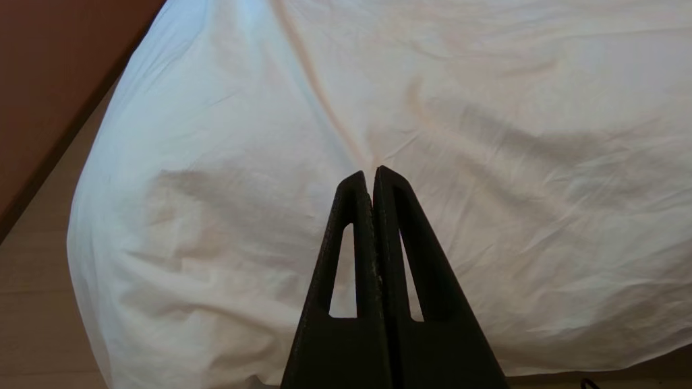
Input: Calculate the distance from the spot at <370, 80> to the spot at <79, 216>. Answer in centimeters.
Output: 30.7 cm
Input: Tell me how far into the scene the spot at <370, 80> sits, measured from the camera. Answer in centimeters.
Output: 37.2 cm
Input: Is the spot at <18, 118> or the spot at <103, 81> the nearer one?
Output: The spot at <18, 118>
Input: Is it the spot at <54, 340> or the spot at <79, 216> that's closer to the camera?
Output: The spot at <79, 216>
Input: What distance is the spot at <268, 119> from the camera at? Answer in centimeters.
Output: 36.5 cm
